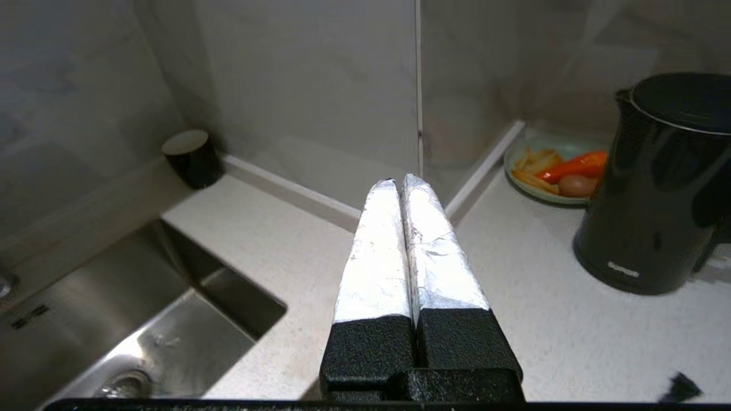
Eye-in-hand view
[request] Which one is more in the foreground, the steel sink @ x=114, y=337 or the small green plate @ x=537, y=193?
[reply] the small green plate
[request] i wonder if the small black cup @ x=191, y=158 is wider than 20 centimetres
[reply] no
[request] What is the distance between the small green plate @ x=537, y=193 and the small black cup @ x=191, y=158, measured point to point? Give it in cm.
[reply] 64.0 centimetres
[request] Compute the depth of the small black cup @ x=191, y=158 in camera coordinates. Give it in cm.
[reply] 72.2 centimetres
